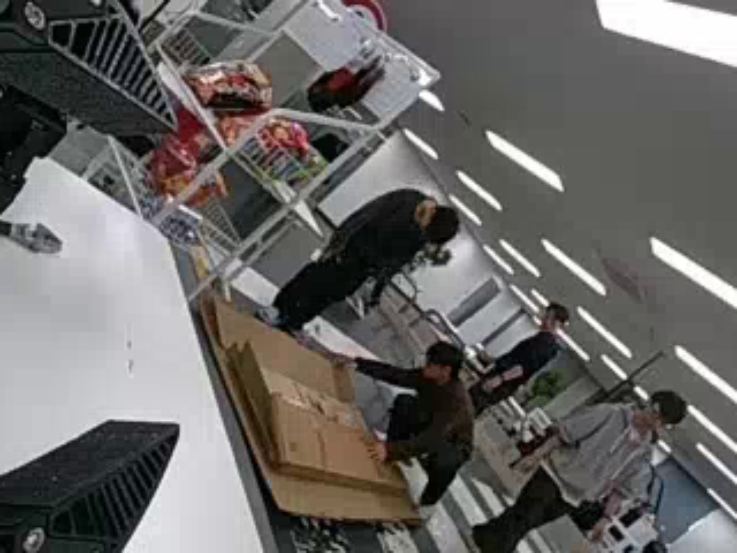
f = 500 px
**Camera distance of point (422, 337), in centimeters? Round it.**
around 636 cm

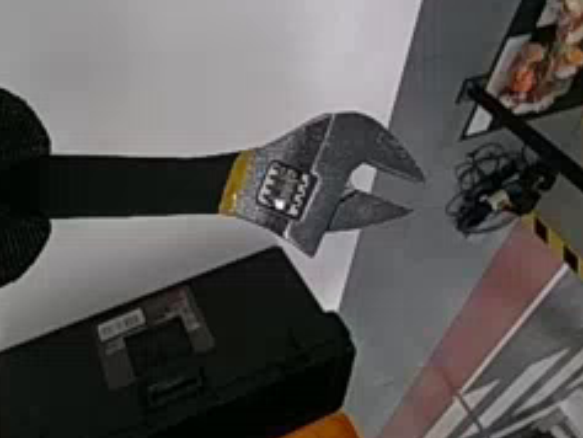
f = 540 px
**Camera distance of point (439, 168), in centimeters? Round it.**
around 219 cm

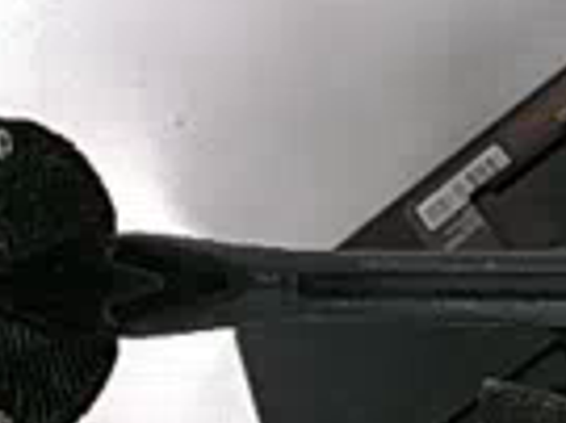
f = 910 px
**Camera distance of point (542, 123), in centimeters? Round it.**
around 40 cm

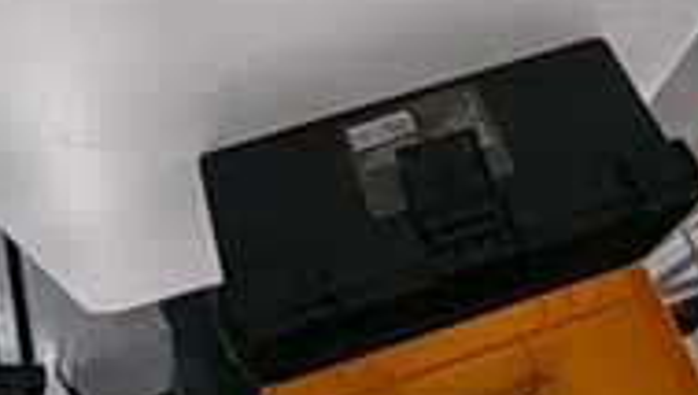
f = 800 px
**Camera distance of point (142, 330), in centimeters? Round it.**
around 364 cm

